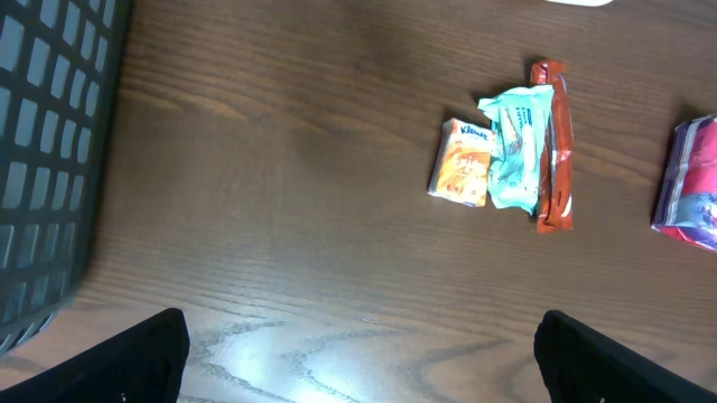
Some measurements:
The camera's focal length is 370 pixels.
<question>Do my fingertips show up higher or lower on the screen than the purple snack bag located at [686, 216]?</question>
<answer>lower</answer>
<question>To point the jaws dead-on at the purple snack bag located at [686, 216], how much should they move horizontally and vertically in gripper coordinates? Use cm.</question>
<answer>right 31.3 cm / down 9.3 cm</answer>
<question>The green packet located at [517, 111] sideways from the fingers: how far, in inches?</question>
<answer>right 5.7 in</answer>
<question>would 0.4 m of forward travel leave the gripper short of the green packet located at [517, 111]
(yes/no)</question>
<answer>no</answer>
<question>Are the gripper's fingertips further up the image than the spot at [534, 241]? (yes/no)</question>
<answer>no</answer>
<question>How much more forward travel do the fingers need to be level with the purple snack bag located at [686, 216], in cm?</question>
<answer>23.5 cm</answer>
